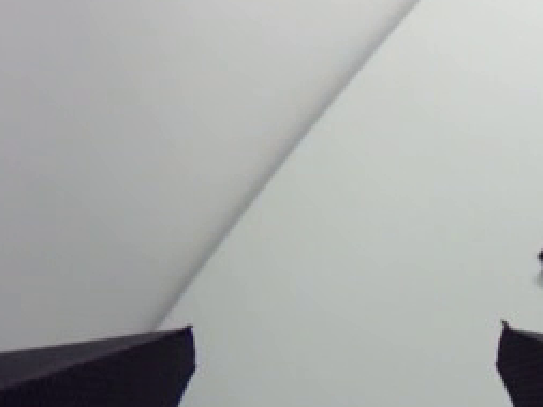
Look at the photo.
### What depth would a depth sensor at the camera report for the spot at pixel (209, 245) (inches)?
29.1 inches

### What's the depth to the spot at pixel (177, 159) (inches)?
26.9 inches

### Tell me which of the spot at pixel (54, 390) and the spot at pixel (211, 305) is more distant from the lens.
the spot at pixel (211, 305)

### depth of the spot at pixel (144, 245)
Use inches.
27.2 inches

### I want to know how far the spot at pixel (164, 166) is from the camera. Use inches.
26.6 inches

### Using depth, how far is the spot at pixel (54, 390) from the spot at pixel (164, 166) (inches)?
24.8 inches

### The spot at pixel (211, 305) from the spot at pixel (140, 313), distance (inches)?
5.3 inches

